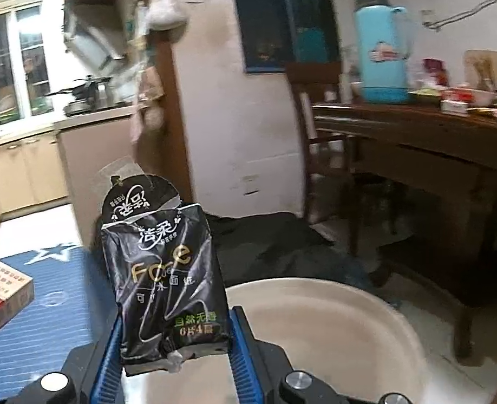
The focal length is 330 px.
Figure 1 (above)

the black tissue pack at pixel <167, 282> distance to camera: 11.2 cm
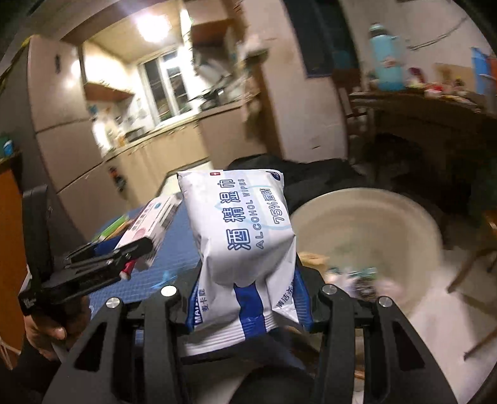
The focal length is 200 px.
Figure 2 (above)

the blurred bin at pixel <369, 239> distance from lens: 34.3 cm
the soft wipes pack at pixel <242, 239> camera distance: 8.9 cm
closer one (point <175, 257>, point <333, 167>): Point <175, 257>
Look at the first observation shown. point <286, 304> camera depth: 36.4 cm
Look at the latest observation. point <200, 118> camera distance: 150.9 cm
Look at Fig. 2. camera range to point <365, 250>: 35.8 cm
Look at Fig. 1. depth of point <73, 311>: 40.3 cm
